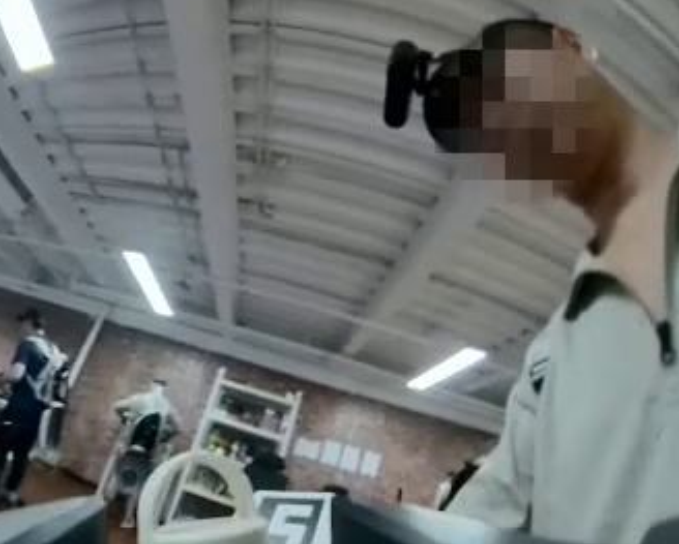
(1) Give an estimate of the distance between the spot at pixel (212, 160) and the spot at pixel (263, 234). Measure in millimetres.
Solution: 1050 mm.
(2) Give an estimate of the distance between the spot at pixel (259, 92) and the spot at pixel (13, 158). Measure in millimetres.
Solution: 2199 mm.
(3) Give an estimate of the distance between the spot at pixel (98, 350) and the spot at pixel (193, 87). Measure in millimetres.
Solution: 3913 mm.
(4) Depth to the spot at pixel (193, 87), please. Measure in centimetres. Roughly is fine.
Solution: 147 cm.
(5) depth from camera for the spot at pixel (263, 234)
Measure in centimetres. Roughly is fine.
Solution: 291 cm.
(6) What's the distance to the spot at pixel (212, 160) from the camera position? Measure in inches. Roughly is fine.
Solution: 77 in.
